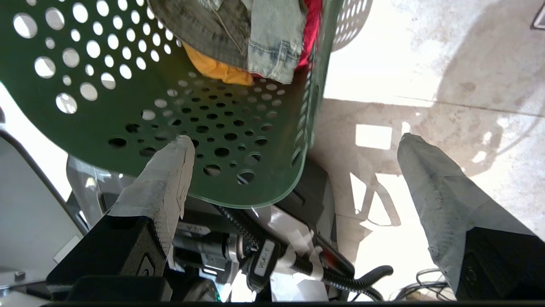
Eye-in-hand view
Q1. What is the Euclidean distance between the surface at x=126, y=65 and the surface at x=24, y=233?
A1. Roughly 1134 mm.

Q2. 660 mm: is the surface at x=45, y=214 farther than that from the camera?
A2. yes

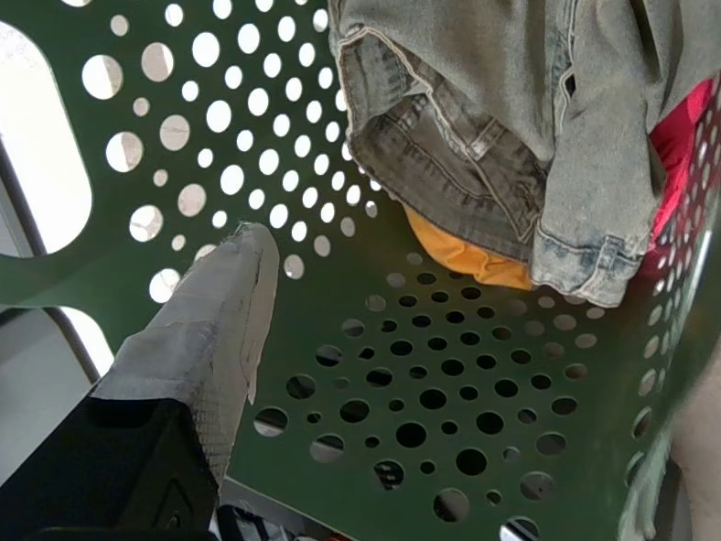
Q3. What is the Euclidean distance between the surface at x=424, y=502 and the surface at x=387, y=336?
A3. Roughly 125 mm.

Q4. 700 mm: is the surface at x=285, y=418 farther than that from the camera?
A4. no

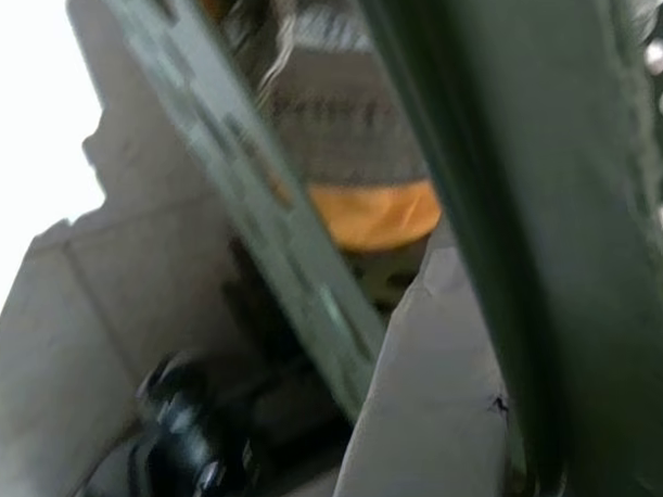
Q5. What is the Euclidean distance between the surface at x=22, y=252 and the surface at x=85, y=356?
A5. Roughly 98 mm.

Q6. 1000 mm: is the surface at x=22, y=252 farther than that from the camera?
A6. no

